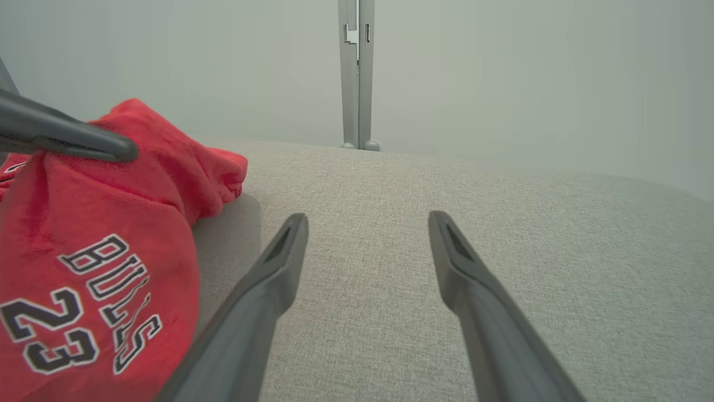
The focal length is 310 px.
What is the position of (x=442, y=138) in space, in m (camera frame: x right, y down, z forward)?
(0.202, -0.146, 0.718)

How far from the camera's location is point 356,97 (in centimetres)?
69.5

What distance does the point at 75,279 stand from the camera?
0.355ft

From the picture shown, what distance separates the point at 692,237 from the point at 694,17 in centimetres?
51.5

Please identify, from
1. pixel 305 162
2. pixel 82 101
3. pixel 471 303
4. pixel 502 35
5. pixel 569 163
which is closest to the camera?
pixel 471 303

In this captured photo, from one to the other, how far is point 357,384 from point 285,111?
2.192ft

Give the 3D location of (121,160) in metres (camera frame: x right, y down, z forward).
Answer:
(-0.093, -0.016, 0.119)

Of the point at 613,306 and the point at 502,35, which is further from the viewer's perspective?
the point at 502,35

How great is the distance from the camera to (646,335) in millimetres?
192

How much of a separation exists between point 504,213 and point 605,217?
10.1cm

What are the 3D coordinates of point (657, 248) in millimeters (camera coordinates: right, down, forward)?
(263, 42, 260)

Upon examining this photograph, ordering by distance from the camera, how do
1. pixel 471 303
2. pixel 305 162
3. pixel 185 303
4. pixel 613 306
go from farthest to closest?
pixel 305 162, pixel 613 306, pixel 185 303, pixel 471 303

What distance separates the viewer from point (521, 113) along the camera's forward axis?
0.653 meters

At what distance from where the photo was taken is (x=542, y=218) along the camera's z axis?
292 millimetres

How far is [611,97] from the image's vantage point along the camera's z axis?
23.72 inches

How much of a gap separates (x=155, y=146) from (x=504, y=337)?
6.09 inches

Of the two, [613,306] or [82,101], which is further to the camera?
[82,101]

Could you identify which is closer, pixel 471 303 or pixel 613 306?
pixel 471 303

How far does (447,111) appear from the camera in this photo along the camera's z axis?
2.235ft

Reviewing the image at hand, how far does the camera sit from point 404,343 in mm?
191

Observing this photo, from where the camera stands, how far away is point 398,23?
0.604m

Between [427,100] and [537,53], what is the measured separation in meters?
0.225

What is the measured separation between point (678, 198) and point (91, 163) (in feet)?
1.712
